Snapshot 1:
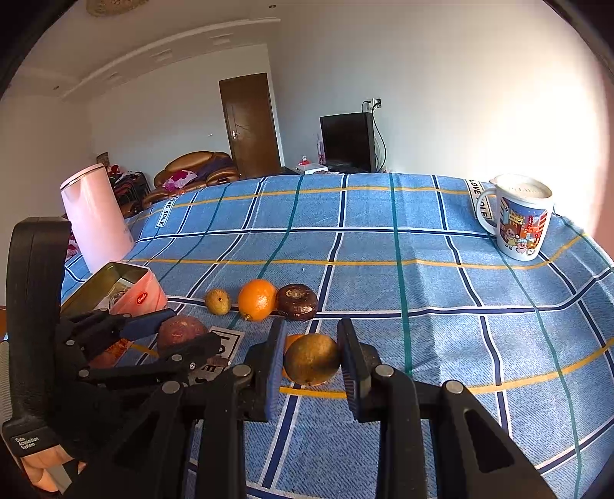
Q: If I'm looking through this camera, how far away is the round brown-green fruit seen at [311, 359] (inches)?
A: 3.9
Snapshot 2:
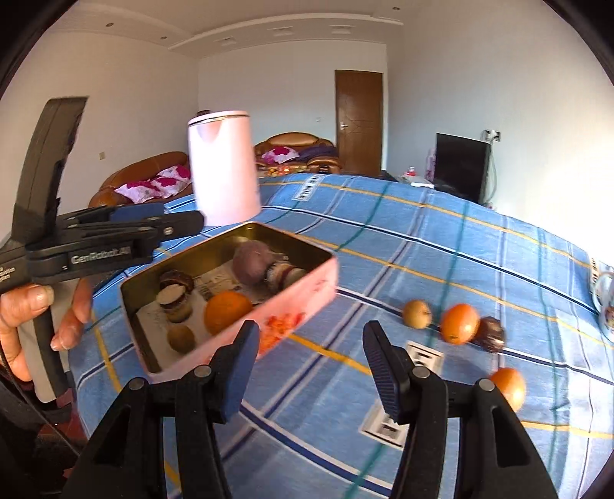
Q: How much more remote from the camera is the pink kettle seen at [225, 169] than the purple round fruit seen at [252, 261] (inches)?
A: 5.3
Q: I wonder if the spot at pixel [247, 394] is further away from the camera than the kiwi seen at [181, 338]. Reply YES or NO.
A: NO
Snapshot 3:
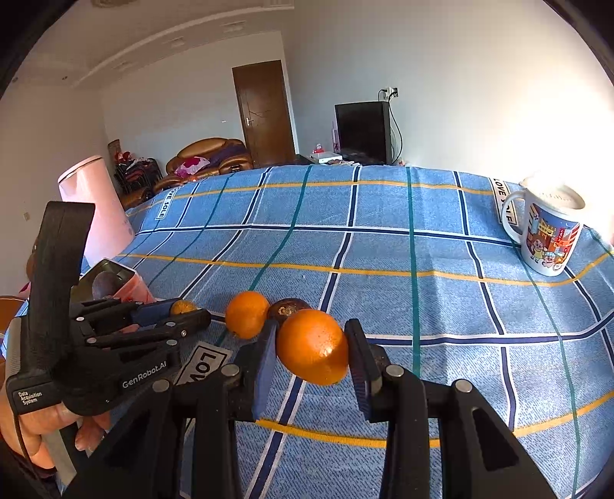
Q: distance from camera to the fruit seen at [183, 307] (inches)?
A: 7.1
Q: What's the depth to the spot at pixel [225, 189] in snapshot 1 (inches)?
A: 16.9
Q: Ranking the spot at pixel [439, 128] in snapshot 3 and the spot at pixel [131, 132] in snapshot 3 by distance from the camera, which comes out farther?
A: spot at pixel [131, 132] in snapshot 3
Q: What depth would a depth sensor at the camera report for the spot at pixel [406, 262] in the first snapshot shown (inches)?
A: 9.9
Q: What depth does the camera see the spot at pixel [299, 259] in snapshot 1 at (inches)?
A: 11.4
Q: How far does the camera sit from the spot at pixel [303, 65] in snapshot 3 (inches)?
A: 97.0
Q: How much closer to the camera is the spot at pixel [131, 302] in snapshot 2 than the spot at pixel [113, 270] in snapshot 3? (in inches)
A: 1.4
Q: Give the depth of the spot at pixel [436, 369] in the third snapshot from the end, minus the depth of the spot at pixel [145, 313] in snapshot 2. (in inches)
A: -3.1
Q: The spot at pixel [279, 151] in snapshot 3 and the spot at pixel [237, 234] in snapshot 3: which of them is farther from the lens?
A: spot at pixel [279, 151] in snapshot 3
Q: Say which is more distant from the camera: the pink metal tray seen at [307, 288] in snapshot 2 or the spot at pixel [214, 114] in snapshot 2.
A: spot at pixel [214, 114] in snapshot 2
